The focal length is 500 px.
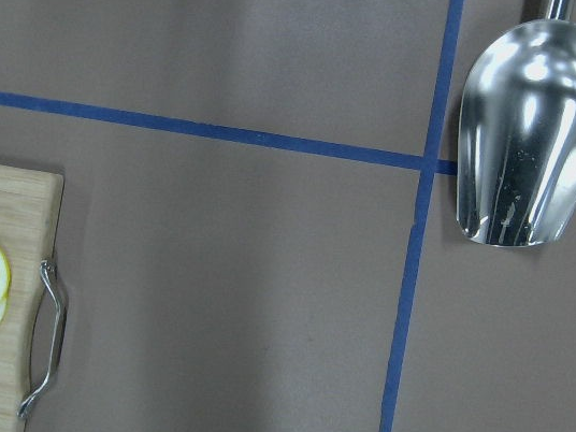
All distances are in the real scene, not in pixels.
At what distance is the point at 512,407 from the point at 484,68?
0.24m

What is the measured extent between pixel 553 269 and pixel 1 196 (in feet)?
1.29

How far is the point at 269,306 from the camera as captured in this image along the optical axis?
0.36 metres

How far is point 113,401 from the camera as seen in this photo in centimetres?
36.4

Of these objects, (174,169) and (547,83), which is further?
(174,169)

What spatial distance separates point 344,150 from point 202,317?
0.522 ft

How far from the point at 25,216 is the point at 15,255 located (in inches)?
1.11

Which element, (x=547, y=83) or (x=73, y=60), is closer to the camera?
(x=547, y=83)

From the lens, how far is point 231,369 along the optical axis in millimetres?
362

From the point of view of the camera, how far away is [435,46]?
356mm

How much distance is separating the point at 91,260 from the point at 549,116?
32.9cm

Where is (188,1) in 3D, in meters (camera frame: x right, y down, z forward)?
(-0.073, -0.157, 0.359)

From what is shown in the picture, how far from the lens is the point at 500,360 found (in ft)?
1.18

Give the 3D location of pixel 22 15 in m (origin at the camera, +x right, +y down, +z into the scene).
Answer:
(-0.198, -0.149, 0.362)

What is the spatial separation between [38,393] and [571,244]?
0.40 meters

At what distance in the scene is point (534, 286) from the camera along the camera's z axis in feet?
1.17

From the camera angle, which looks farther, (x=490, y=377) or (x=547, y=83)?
(x=490, y=377)

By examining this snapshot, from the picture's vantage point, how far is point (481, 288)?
0.36m

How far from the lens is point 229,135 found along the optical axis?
14.18 inches

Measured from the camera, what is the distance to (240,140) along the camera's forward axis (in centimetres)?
36.0

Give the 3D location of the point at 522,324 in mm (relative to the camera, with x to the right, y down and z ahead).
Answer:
(166, 77, 358)
